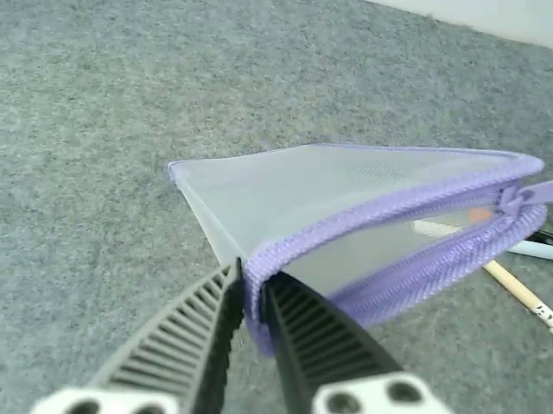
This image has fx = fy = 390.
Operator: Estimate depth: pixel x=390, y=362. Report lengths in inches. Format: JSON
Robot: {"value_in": 3.3}
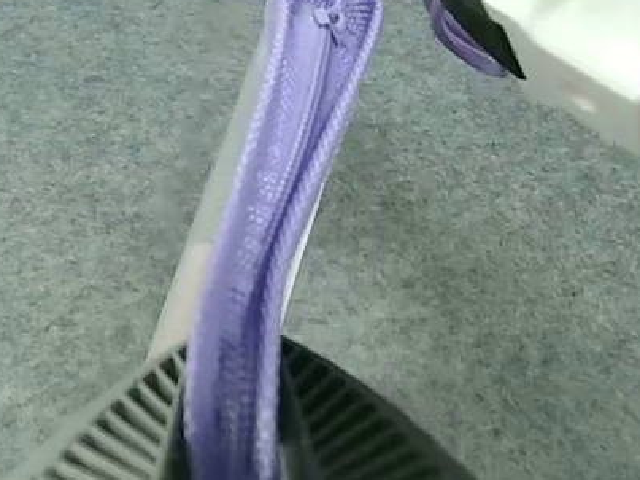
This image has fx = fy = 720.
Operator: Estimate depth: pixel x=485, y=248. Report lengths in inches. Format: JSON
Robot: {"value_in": 15.1}
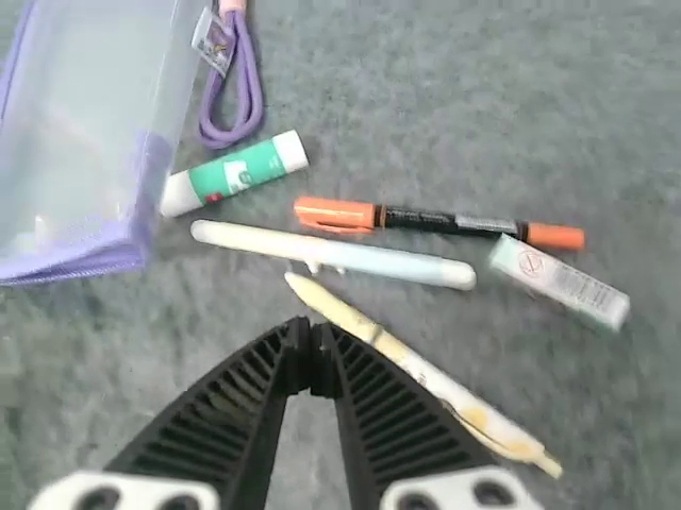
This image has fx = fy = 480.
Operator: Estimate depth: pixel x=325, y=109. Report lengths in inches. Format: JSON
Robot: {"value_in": 10.8}
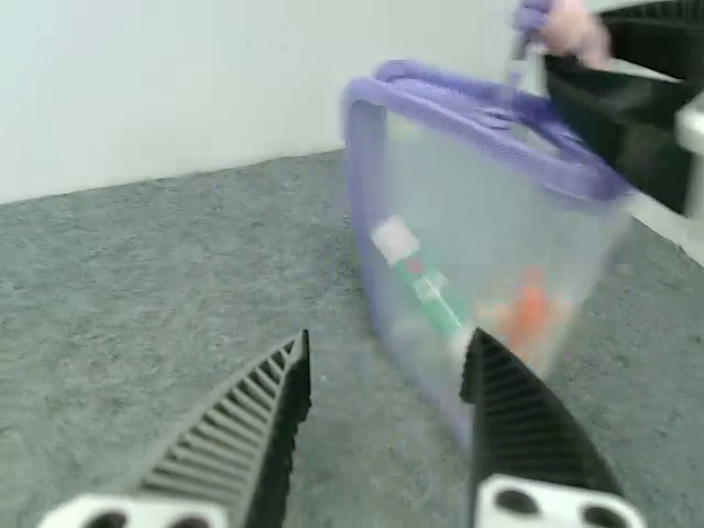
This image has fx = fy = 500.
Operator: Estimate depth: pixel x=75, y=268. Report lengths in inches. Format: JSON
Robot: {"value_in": 12.8}
